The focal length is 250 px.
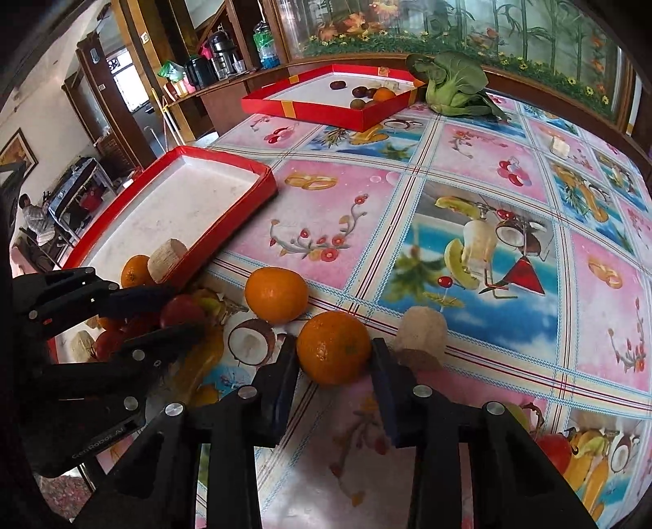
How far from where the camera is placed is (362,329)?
0.364 ft

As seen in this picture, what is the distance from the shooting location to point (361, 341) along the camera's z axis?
0.106 meters

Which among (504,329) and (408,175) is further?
(408,175)

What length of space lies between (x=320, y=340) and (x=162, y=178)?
321 mm

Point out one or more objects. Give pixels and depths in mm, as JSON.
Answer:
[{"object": "bok choy", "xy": [452, 85], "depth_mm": 230}, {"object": "beige chunk", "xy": [419, 334], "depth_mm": 107}, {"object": "orange", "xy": [333, 354], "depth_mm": 100}]

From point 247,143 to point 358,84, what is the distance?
0.256 metres

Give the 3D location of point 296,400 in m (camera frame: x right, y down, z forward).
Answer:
(-0.019, 0.064, 0.121)

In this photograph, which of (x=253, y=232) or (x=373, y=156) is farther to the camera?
(x=373, y=156)

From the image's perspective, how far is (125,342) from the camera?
0.091 meters

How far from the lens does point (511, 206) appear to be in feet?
0.548

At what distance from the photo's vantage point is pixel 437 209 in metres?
0.176

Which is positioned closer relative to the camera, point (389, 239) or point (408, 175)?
point (389, 239)

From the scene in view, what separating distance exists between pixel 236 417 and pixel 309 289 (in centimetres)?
10.1

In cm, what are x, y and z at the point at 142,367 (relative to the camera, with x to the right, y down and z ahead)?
(-9.0, 4.1, 8.7)

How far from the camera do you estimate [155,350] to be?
10.2cm

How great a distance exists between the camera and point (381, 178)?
0.673 feet

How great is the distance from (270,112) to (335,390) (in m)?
0.395

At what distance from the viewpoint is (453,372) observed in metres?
0.115
